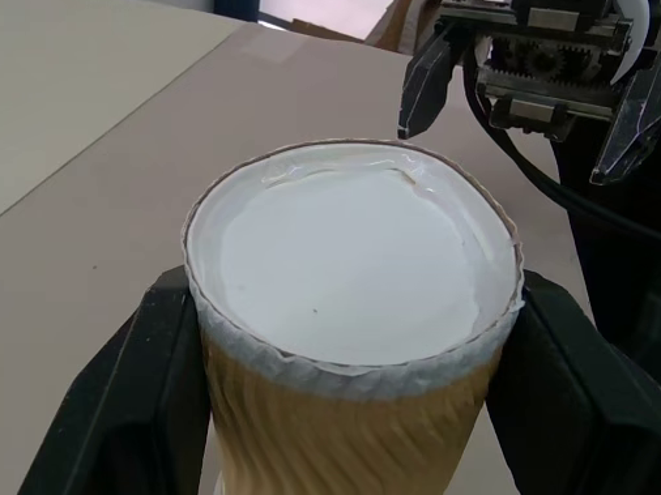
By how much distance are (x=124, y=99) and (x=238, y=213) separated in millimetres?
435

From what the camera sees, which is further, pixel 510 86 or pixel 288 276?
pixel 510 86

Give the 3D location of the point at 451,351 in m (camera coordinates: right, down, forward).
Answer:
(0.015, 0.013, 0.067)

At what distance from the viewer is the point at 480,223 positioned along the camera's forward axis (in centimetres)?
8.9

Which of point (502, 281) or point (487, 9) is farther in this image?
point (487, 9)

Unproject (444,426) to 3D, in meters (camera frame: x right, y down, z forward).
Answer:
(0.016, 0.025, 0.073)

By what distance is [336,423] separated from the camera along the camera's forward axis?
6.7 centimetres

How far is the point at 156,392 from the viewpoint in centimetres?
6.0

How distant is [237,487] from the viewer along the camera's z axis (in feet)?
0.277

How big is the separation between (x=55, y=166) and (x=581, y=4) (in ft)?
1.132

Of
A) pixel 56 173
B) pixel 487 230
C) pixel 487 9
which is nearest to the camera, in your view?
pixel 487 230

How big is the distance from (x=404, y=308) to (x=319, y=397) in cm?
1.8

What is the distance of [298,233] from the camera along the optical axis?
87 mm

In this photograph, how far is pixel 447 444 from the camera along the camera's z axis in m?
0.077

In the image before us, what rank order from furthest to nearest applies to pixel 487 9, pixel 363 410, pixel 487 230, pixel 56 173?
pixel 56 173 → pixel 487 9 → pixel 487 230 → pixel 363 410

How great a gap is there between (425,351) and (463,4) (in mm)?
209

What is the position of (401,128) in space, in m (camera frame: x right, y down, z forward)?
(0.028, -0.047, 0.206)

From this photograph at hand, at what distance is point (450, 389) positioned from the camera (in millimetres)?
70

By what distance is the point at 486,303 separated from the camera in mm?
75

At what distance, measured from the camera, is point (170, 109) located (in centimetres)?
46.6

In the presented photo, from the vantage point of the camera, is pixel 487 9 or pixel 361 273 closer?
pixel 361 273

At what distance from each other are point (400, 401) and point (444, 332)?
1.1cm

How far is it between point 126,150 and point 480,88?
11.04 inches
